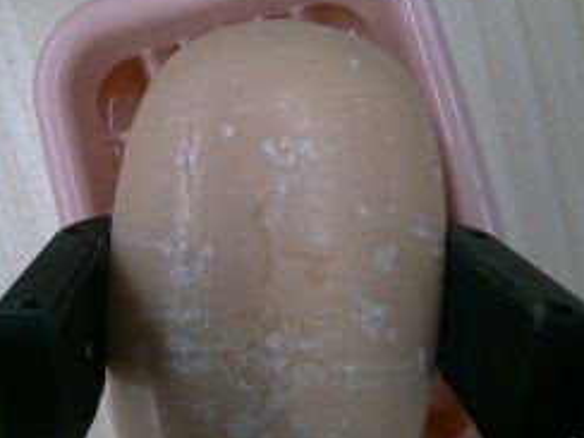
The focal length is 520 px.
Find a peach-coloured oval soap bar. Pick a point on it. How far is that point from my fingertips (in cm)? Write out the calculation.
Where the fingertips would meet: pixel (258, 243), depth: about 11.2 cm
Peach-coloured oval soap bar: pixel (276, 278), depth: about 7.1 cm
Ahead = object depth - fingertip depth = 7.1 - 11.2 = -4.1 cm
Right of the fingertips: about -0.1 cm
Down from the fingertips: about 0.3 cm
Straight-line distance = sqrt(ahead^2 + right^2 + down^2) = sqrt((-4.1)^2 + (-0.1)^2 + 0.3^2) = 4.1 cm
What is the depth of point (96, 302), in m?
0.079
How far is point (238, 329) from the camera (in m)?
0.072
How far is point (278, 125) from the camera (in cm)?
7.3
